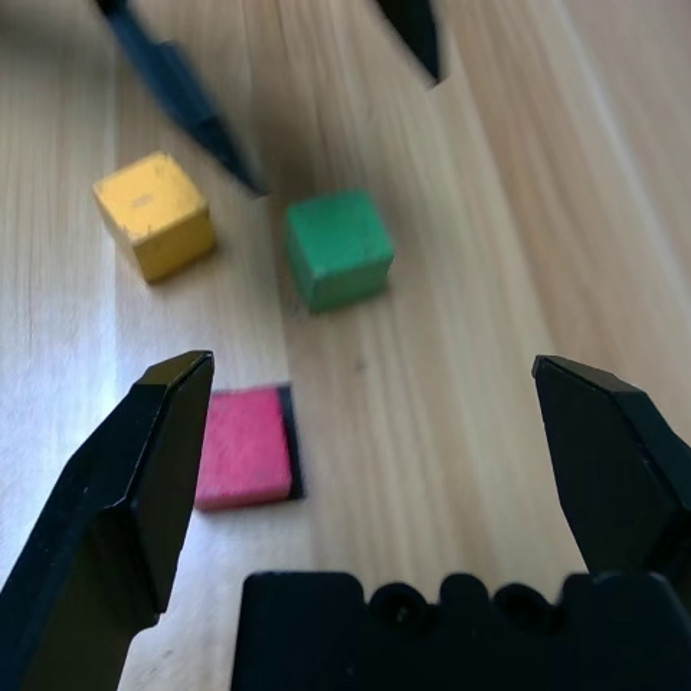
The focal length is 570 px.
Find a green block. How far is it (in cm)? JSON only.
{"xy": [339, 245], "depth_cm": 27.2}
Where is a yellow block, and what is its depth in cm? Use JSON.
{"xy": [153, 208], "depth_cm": 26.7}
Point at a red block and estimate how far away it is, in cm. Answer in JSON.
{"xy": [245, 471], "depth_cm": 22.0}
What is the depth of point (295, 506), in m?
0.26
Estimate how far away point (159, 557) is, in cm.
9.0
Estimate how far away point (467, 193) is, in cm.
33.6
